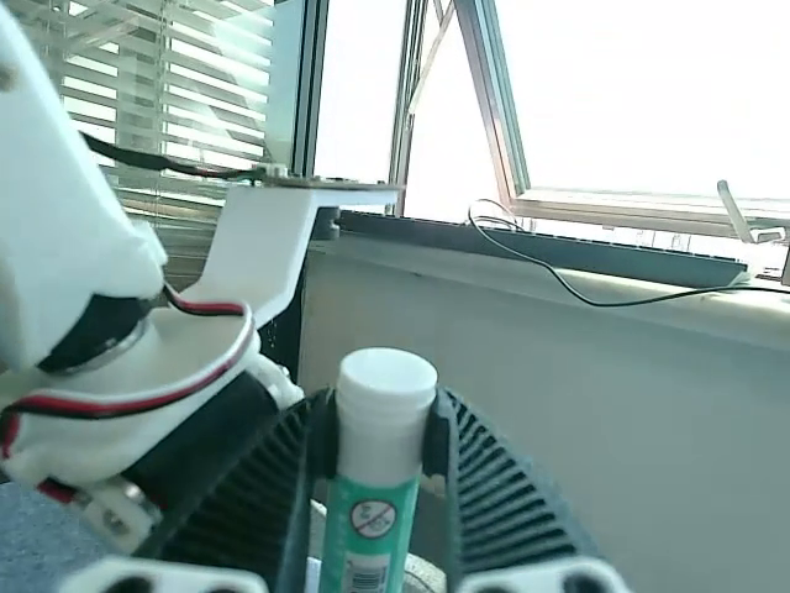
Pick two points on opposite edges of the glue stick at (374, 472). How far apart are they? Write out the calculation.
Real size ≈ 1.7 cm
Endpoints: (337, 468), (418, 477)
Apparent size = sqrt((418 - 337)^2 + (477 - 468)^2) = 81 px
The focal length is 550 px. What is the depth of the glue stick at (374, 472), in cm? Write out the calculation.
Depth = focal length * real size / apparent size = 550 * 1.7 / 81 = 11.5 cm
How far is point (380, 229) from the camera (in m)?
0.60
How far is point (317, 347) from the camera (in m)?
0.73
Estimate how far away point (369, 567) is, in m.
0.12
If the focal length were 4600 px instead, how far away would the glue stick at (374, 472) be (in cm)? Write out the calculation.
Depth = focal length * real size / apparent size = 4600 * 1.7 / 81 = 96.5 cm
